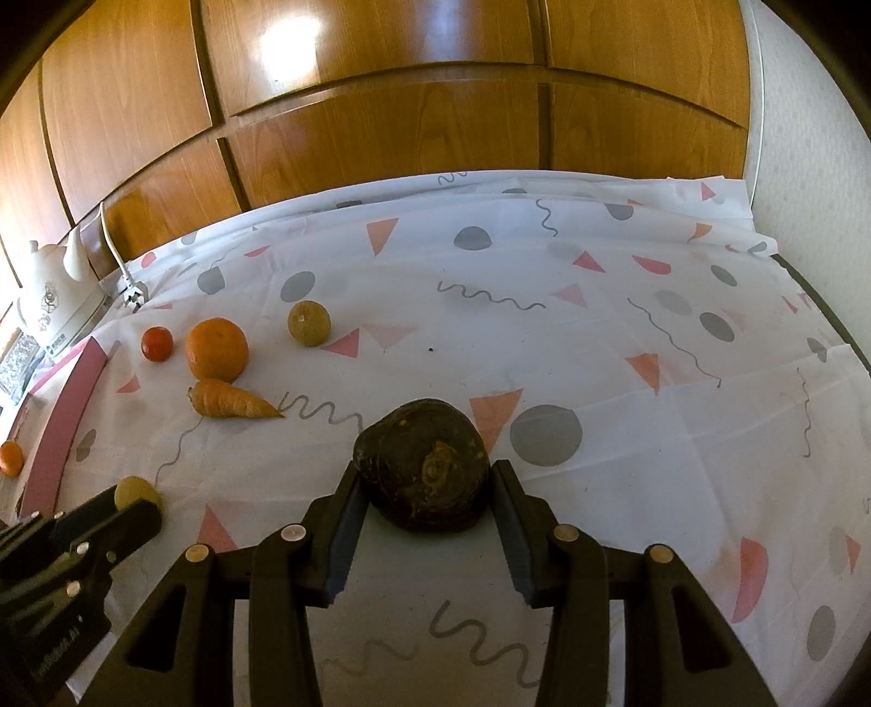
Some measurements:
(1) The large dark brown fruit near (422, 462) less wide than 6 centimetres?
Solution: Yes
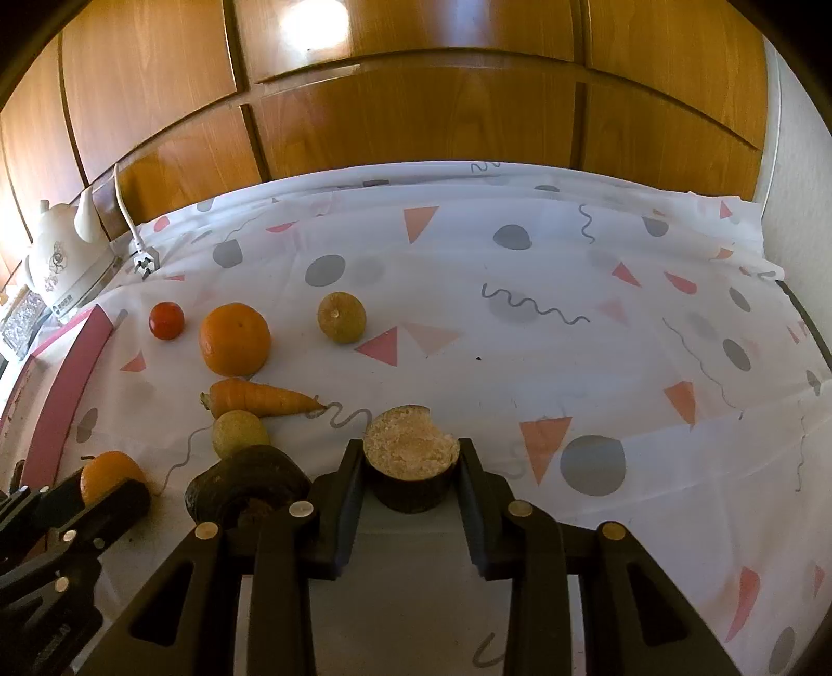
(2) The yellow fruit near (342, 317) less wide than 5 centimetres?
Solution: Yes
